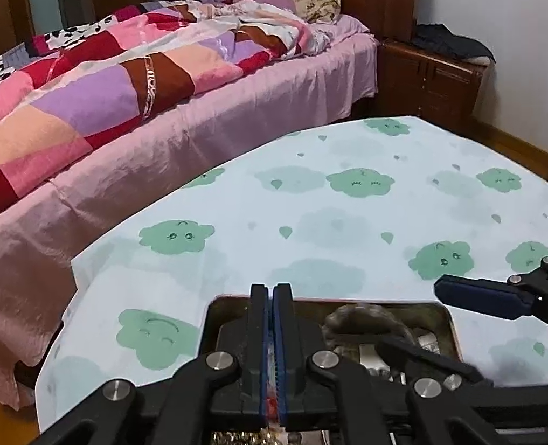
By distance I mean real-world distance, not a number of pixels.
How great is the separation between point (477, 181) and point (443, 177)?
0.046 metres

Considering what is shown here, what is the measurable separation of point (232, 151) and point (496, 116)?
4.994 feet

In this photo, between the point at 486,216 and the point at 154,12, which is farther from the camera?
the point at 154,12

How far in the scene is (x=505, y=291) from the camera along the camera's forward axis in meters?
0.133

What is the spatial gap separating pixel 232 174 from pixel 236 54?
83.2 cm

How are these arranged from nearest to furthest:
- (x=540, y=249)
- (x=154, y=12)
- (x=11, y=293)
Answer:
(x=540, y=249) → (x=11, y=293) → (x=154, y=12)

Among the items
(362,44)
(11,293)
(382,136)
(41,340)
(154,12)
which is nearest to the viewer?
(382,136)

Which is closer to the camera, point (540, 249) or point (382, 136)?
point (540, 249)

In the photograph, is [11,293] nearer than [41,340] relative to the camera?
Yes

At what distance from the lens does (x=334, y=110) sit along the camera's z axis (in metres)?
1.265

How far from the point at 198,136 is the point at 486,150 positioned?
0.665 m

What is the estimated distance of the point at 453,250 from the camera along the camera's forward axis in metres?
0.265

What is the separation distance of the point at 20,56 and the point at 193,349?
6.022ft

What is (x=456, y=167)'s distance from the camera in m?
0.346

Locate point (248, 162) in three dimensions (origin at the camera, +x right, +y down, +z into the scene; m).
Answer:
(-0.028, -0.065, 0.354)

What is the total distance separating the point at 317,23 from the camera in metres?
1.347

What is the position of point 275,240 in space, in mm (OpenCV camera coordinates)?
(1, 15, 279)

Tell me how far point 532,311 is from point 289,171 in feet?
0.869

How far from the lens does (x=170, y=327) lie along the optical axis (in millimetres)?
213

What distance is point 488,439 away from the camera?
0.047 metres

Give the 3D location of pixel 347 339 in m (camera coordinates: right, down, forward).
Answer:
(0.049, 0.079, 0.210)

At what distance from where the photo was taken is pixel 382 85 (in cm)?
147.9

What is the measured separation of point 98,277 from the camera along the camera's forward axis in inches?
9.40
